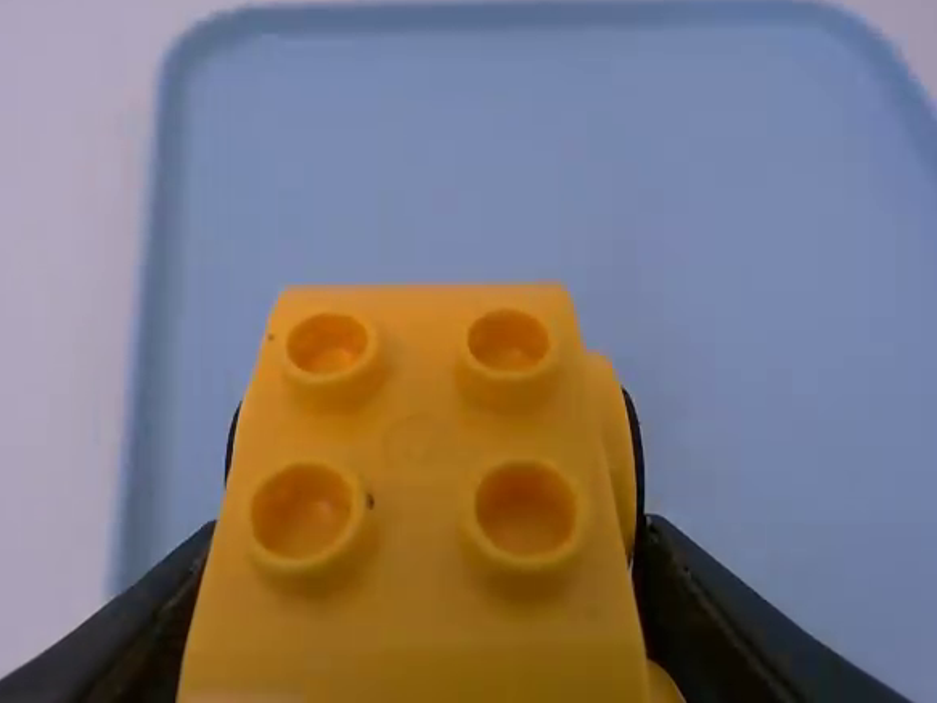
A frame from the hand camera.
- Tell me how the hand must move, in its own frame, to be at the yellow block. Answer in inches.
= left by 0, then up by 1, then back by 1
